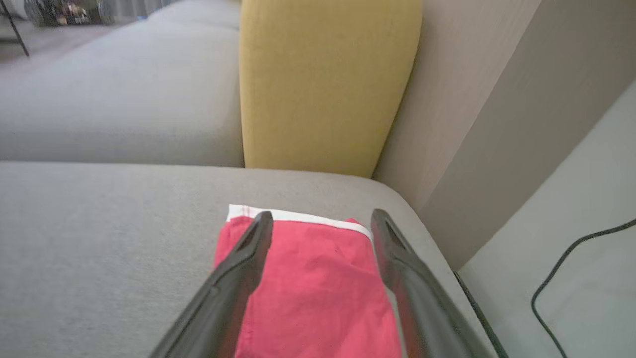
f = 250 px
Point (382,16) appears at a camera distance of 0.374 m.
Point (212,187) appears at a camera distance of 0.348 m.
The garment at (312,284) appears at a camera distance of 0.211 m.
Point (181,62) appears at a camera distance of 0.741 m.
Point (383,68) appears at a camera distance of 0.425 m.
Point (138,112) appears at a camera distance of 0.506 m.
